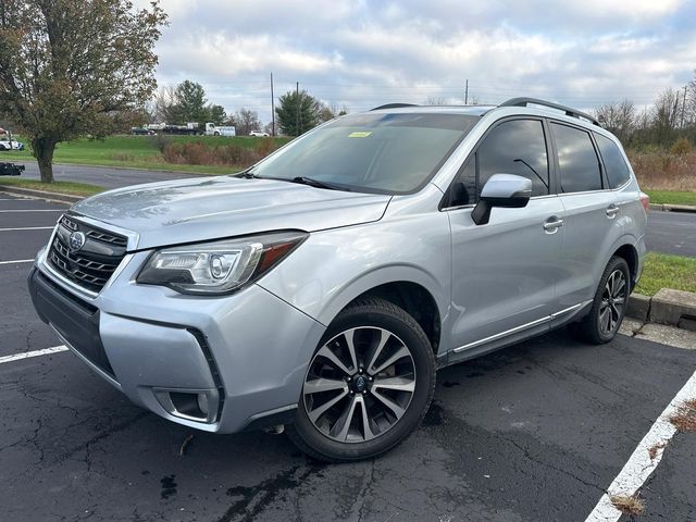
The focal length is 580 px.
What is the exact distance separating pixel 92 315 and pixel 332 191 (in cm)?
136

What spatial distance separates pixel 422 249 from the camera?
2.97 metres

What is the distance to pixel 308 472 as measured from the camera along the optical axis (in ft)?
9.30

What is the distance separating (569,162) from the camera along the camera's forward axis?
4242 millimetres

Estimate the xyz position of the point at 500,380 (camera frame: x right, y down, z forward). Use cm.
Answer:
(106, 83, 404)

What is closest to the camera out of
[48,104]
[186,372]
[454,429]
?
[186,372]

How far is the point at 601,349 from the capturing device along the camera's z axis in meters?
4.73

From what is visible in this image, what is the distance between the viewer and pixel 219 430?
243cm

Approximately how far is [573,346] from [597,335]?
8.2 inches

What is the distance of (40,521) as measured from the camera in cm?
240

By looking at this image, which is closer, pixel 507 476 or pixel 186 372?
pixel 186 372

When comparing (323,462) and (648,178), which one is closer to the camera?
(323,462)

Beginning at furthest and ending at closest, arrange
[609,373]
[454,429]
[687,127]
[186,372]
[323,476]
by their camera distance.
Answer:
1. [687,127]
2. [609,373]
3. [454,429]
4. [323,476]
5. [186,372]

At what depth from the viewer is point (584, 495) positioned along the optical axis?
2721 mm

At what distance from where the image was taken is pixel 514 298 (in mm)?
3611

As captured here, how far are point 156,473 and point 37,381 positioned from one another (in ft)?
4.79

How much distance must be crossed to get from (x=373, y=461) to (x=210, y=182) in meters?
2.05

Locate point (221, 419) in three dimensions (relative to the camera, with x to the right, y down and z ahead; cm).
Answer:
(-52, 65, 240)

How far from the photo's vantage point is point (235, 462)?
289cm

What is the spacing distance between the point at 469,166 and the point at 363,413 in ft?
5.00

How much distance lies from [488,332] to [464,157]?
1045 millimetres

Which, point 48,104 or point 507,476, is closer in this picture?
point 507,476

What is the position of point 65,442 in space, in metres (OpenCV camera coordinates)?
(-1.46, 0.94, 3.02)
